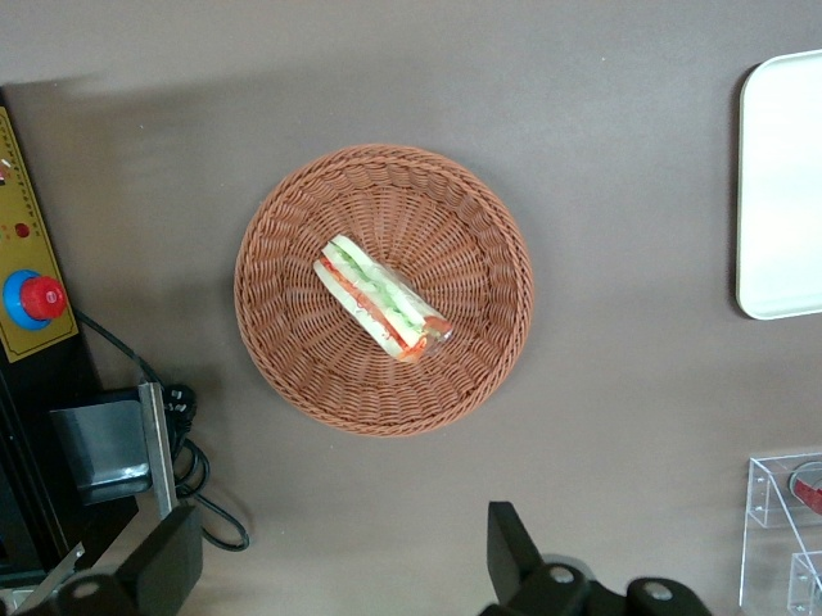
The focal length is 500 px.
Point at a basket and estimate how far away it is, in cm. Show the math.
Position in the image: (418, 211)
Opposite edges: (235, 290), (532, 290)
Span in pixels = 532 - 235 = 297 px
Real span ≈ 29.0 cm
Distance = focal length * real span / span in pixels = 500 * 29.0 / 297 = 48.8 cm
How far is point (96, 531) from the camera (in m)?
0.504
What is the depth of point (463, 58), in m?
0.487
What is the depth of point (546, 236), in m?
0.529
